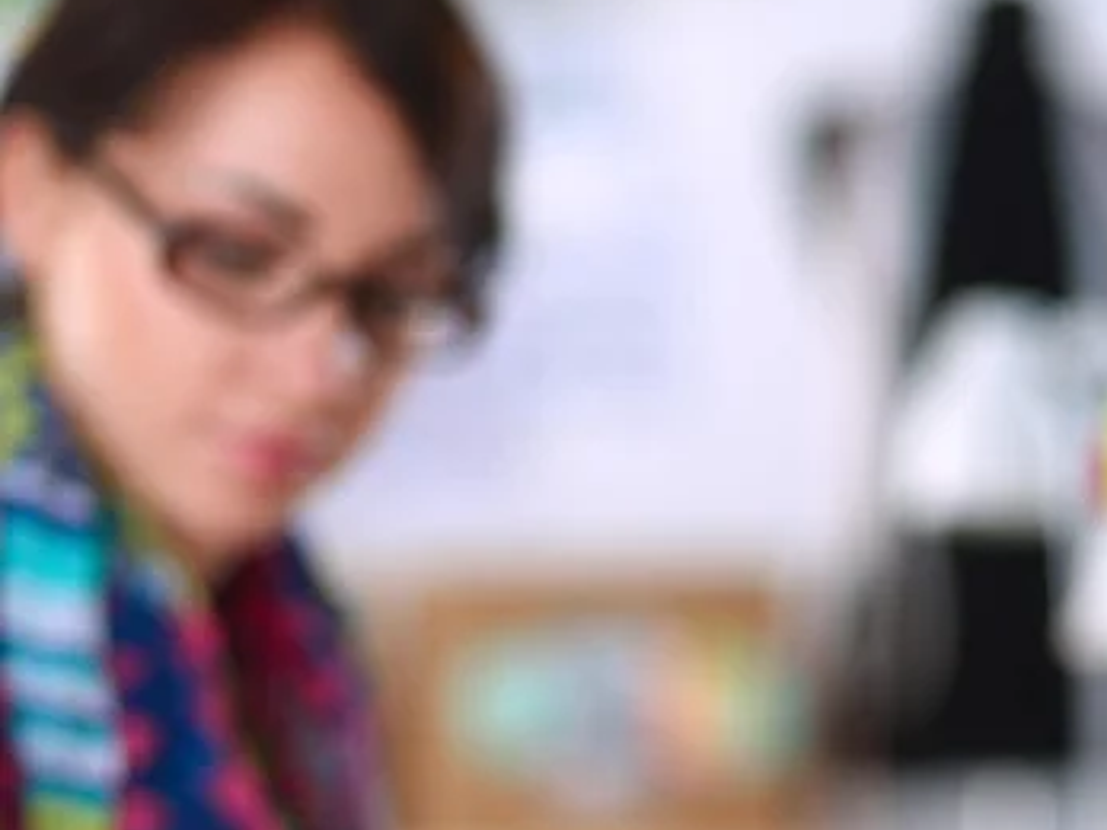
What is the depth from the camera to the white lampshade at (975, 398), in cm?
262.5
